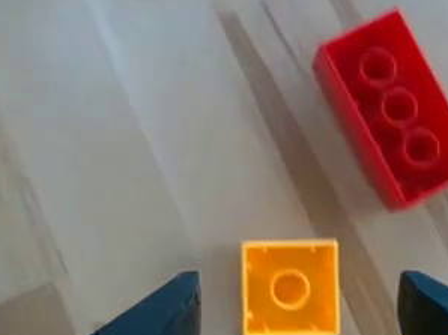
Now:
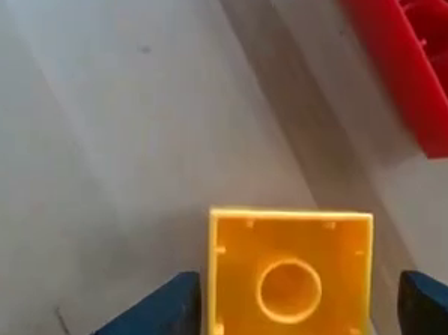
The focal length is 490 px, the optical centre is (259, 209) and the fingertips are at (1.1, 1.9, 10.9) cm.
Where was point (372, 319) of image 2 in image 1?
[348, 308]
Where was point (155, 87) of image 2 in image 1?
[217, 161]
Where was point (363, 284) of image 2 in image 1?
[333, 284]
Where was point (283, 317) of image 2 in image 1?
[288, 306]
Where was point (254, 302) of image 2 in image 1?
[270, 297]
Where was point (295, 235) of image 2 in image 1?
[292, 256]
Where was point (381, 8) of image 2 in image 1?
[354, 122]
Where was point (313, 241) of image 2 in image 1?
[303, 259]
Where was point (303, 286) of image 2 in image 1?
[299, 287]
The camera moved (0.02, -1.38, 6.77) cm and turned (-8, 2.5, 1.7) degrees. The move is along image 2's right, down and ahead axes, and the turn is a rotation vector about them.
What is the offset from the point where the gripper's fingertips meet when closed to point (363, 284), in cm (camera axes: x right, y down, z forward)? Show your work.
Same point in image 1: (333, 284)
Lens distortion: small
Without the rotation = (333, 284) rotated by (8, -2.5, -1.7) degrees = (312, 213)
Disparity in y = 213 − 284 = -71 px
Pixels from centre = 213 − 209 = 4 px
Depth = (focal length × move down − pixels from centre × move ahead) / disparity = (490 × (-1.38) − 4 × 6.77) / (-71) = (-676.2 − 27.08) / (-71) = -703.28 / (-71) = 9.9 cm
Right of the camera = (x − centre x) × depth / focal length = (363 − 259) × 9.9 / 490 = 2.1 cm
Down from the camera = (y − centre y) × depth / focal length = (284 − 209) × 9.9 / 490 = 1.5 cm
Offset = (right, down, depth) − fingertips = (2.1, 1.5, 9.9) − (1.1, 1.9, 10.9) = (1.0, -0.4, -1.0) cm
Between the fingers? yes
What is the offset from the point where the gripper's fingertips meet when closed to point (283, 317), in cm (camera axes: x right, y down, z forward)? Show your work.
Same point in image 1: (288, 306)
Lens distortion: small
Without the rotation = (288, 306) rotated by (8, -2.5, -1.7) degrees = (268, 236)
Disparity in y = 236 − 317 = -81 px
Pixels from centre = 236 − 209 = 27 px
Depth = (focal length × move down − pixels from centre × move ahead) / disparity = (490 × (-1.38) − 27 × 6.77) / (-81) = (-676.2 − 182.79) / (-81) = -858.99 / (-81) = 10.6 cm
Right of the camera = (x − centre x) × depth / focal length = (283 − 259) × 10.6 / 490 = 0.5 cm
Down from the camera = (y − centre y) × depth / focal length = (317 − 209) × 10.6 / 490 = 2.3 cm
Offset = (right, down, depth) − fingertips = (0.5, 2.3, 10.6) − (1.1, 1.9, 10.9) = (-0.6, 0.4, -0.3) cm
Between the fingers? yes
